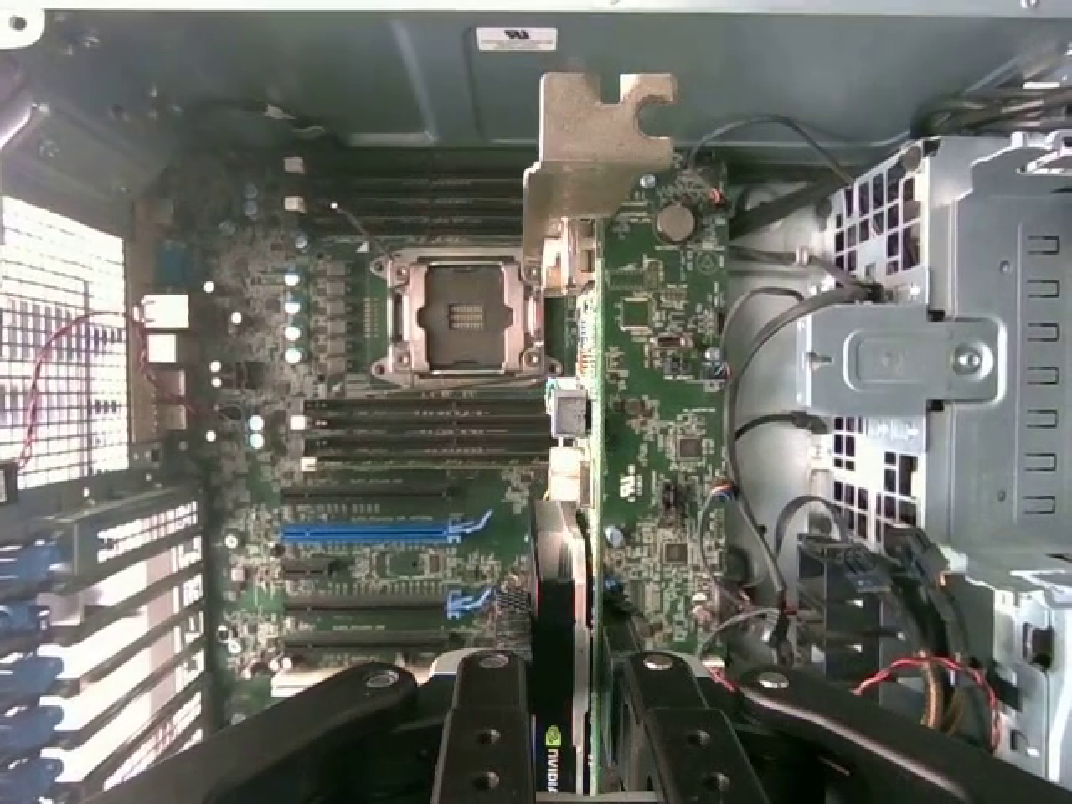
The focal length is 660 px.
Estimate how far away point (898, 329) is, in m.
0.28
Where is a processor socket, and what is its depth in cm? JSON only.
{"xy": [463, 305], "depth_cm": 35.7}
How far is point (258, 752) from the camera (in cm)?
8.0
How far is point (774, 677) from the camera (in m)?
0.10
